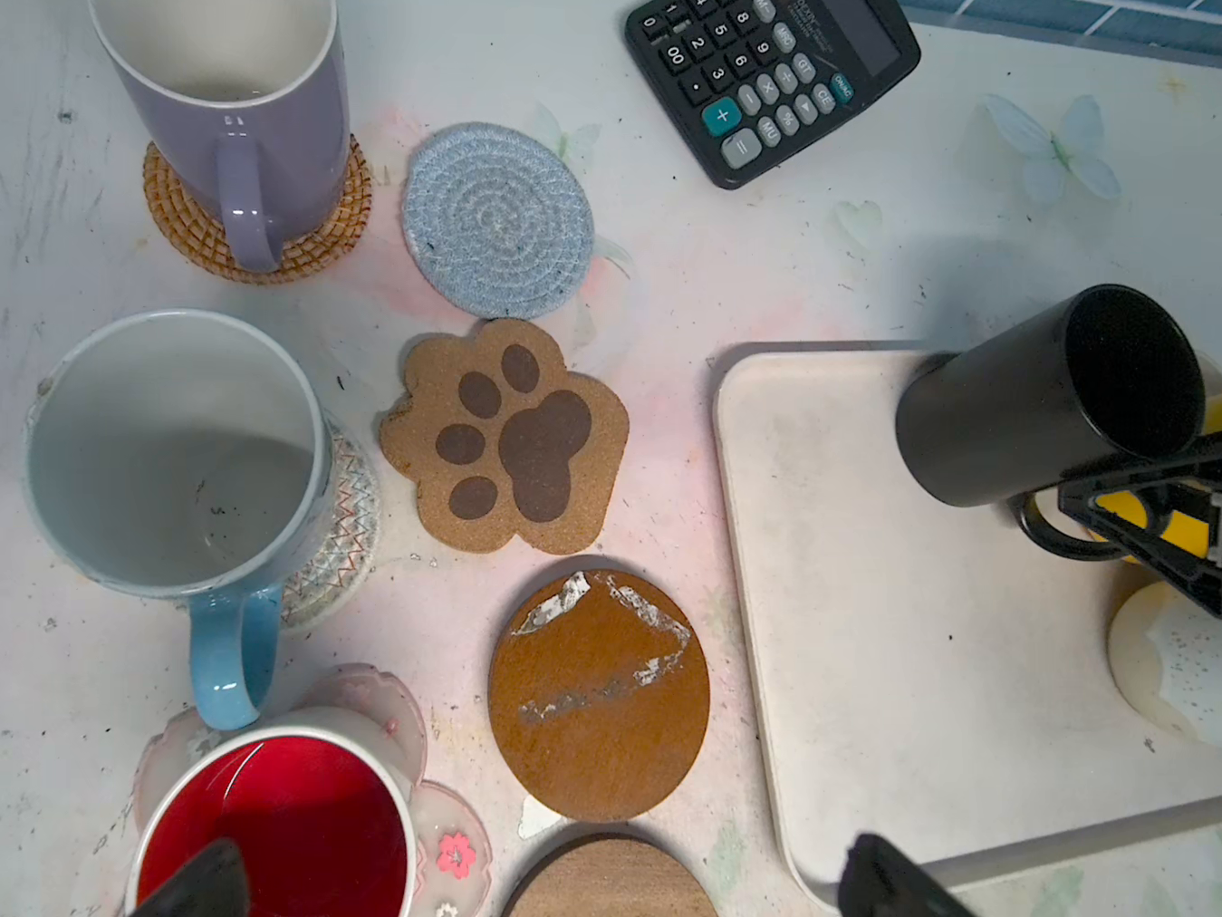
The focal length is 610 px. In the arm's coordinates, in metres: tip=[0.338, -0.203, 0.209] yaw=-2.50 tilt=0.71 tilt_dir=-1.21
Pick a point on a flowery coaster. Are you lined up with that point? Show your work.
Flowery coaster: pixel (447, 850)
Spot straight below the gripper: (439, 720)
Error right in the picture ~ 0.005 m
Error up in the picture ~ -0.051 m
Picture right, in the arm's axes = (cos(yaw), sin(yaw)) = (cos(-2.50), sin(-2.50)) = (-0.801, -0.598)
Picture up, in the arm's axes = (-sin(yaw), cos(yaw)) = (0.598, -0.801)
Move = error right * picture right + error up * picture up = 0.005 * (-0.801, -0.598) + (-0.051) * (0.598, -0.801) = (-0.035, 0.038) m
Goal = tip + move = (0.338, -0.203) + (-0.035, 0.038) = (0.303, -0.165) m
Length of the move = sqrt((-0.035)**2 + 0.038**2) = 0.052 m
Lined up (within 0.02 m)? 0.052 >= 0.02, so no
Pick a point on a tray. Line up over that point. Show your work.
Tray: pixel (918, 623)
Spot straight below the gripper: (439, 720)
Error right in the picture ~ 0.267 m
Error up in the picture ~ 0.040 m
Picture right, in the arm's axes = (cos(yaw), sin(yaw)) = (cos(-2.50), sin(-2.50)) = (-0.801, -0.598)
Picture up, in the arm's axes = (-sin(yaw), cos(yaw)) = (0.598, -0.801)
Move = error right * picture right + error up * picture up = 0.267 * (-0.801, -0.598) + 0.040 * (0.598, -0.801) = (-0.190, -0.192) m
Goal = tip + move = (0.338, -0.203) + (-0.190, -0.192) = (0.148, -0.395) m
Length of the move = sqrt((-0.190)**2 + (-0.192)**2) = 0.270 m
Already lined up (within 0.02 m)? 0.270 >= 0.02, so no
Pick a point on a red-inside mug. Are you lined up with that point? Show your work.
Red-inside mug: pixel (306, 823)
Spot straight below the gripper: (439, 720)
Error right in the picture ~ -0.054 m
Error up in the picture ~ -0.036 m
Picture right, in the arm's axes = (cos(yaw), sin(yaw)) = (cos(-2.50), sin(-2.50)) = (-0.801, -0.598)
Picture up, in the arm's axes = (-sin(yaw), cos(yaw)) = (0.598, -0.801)
Move = error right * picture right + error up * picture up = -0.054 * (-0.801, -0.598) + (-0.036) * (0.598, -0.801) = (0.022, 0.061) m
Goal = tip + move = (0.338, -0.203) + (0.022, 0.061) = (0.360, -0.142) m
Length of the move = sqrt(0.022**2 + 0.061**2) = 0.065 m
Lined up (within 0.02 m)? 0.065 >= 0.02, so no
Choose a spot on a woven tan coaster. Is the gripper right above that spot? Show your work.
Woven tan coaster: pixel (342, 211)
Spot straight below the gripper: (439, 720)
Error right in the picture ~ -0.056 m
Error up in the picture ~ 0.238 m
Picture right, in the arm's axes = (cos(yaw), sin(yaw)) = (cos(-2.50), sin(-2.50)) = (-0.801, -0.598)
Picture up, in the arm's axes = (-sin(yaw), cos(yaw)) = (0.598, -0.801)
Move = error right * picture right + error up * picture up = -0.056 * (-0.801, -0.598) + 0.238 * (0.598, -0.801) = (0.187, -0.157) m
Goal = tip + move = (0.338, -0.203) + (0.187, -0.157) = (0.525, -0.360) m
Length of the move = sqrt(0.187**2 + (-0.157)**2) = 0.244 m
Lined up (within 0.02 m)? 0.244 >= 0.02, so no
